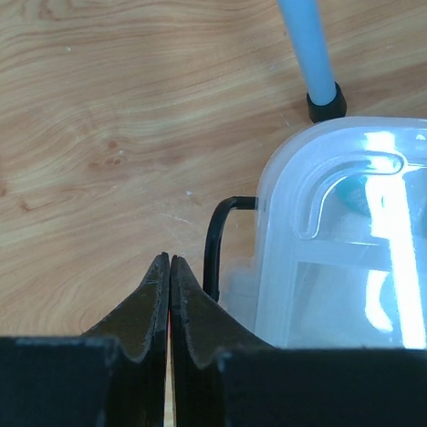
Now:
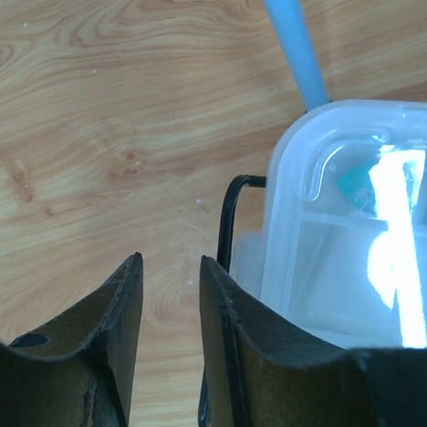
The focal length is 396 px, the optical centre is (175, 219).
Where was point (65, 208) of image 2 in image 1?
[43, 203]
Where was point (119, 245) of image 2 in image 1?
[103, 242]
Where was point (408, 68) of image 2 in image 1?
[419, 43]
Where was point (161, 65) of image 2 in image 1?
[144, 41]
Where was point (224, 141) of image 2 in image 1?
[216, 127]
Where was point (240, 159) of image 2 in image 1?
[234, 146]
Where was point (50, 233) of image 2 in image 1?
[28, 230]
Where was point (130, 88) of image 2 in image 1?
[110, 68]
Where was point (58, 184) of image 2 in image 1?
[34, 177]
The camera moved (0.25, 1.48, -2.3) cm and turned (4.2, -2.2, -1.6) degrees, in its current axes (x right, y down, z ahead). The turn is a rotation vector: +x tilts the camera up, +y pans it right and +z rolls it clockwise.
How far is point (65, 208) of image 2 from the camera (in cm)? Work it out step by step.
Same point in image 1: (43, 203)
Lens distortion: small
Without the rotation = (43, 203) rotated by (-4.2, 2.2, 1.6) degrees = (60, 229)
Disparity in y = 229 - 208 = 21 px
Pixels from centre = 229 - 219 = 10 px
Depth = (focal length × move down - pixels from centre × move ahead) / disparity = (396 × 1.48 - 10 × (-2.3)) / 21 = (586.08 - (-23)) / 21 = 609.08 / 21 = 29.0 cm
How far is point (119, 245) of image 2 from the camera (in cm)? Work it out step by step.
Same point in image 1: (103, 242)
Lens distortion: small
Without the rotation = (103, 242) rotated by (-4.2, 2.2, 1.6) degrees = (117, 269)
Disparity in y = 269 - 245 = 24 px
Pixels from centre = 269 - 219 = 50 px
Depth = (focal length × move down - pixels from centre × move ahead) / disparity = (396 × 1.48 - 50 × (-2.3)) / 24 = (586.08 - (-115)) / 24 = 701.08 / 24 = 29.2 cm
